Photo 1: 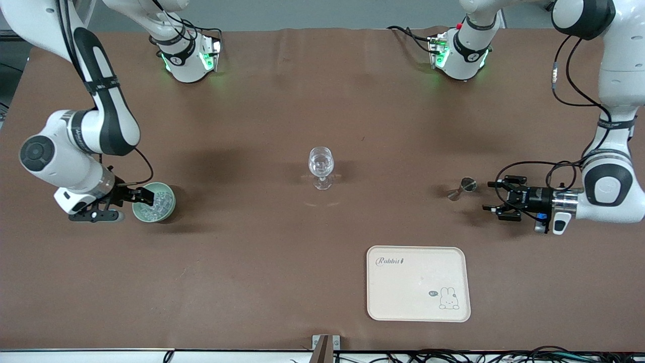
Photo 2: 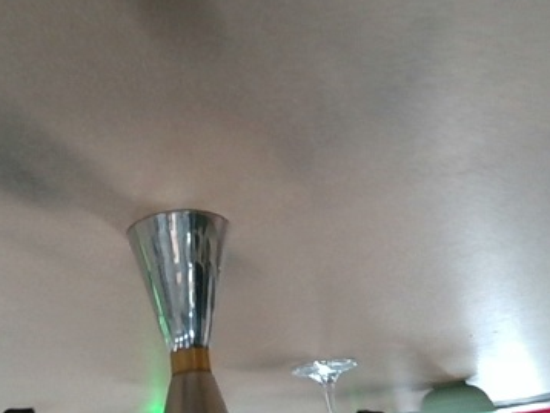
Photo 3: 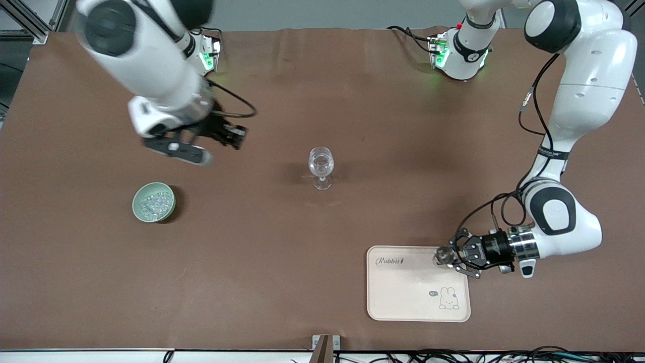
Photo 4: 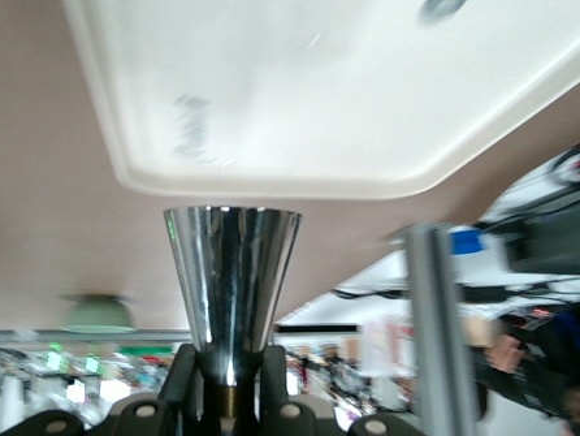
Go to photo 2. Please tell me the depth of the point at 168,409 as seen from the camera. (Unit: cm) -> about 20.2 cm
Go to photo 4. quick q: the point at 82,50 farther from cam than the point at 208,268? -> yes
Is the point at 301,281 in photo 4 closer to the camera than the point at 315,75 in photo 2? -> no
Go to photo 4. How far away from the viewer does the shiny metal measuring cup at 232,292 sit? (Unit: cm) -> about 13.4 cm
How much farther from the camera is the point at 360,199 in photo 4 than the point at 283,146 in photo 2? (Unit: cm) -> 24.1 cm
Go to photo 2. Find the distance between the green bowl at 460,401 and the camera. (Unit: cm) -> about 104.1 cm
